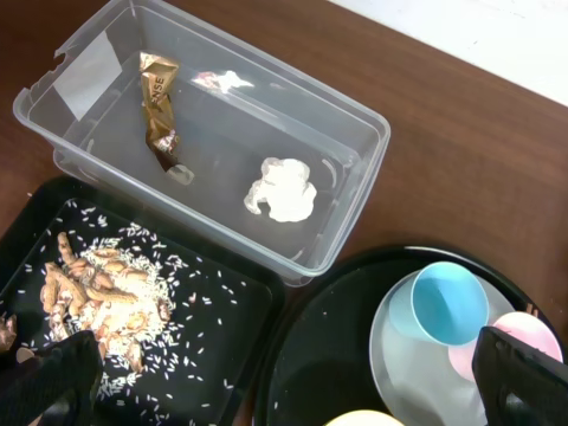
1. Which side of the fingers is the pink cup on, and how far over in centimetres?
Something like 21.7 cm right.
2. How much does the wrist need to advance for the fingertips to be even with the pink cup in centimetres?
About 20.7 cm along the axis.
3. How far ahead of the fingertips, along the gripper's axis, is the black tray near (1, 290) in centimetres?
About 23.3 cm, forward only.
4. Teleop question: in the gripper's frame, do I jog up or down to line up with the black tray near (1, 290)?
The gripper should go down.
